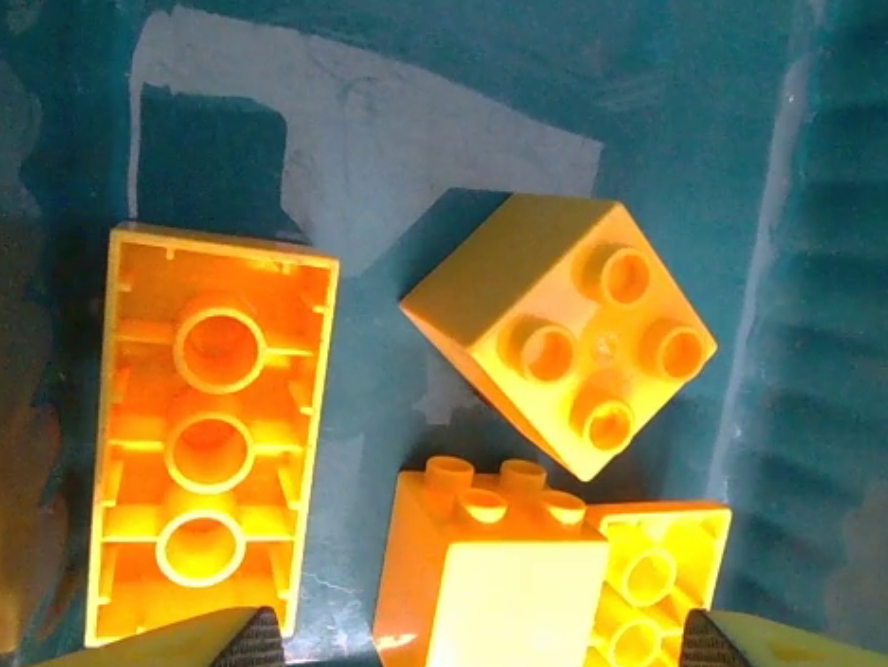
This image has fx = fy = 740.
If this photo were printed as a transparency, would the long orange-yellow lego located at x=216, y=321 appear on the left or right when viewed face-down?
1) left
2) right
2
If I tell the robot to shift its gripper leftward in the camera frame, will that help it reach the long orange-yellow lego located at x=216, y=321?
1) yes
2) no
1
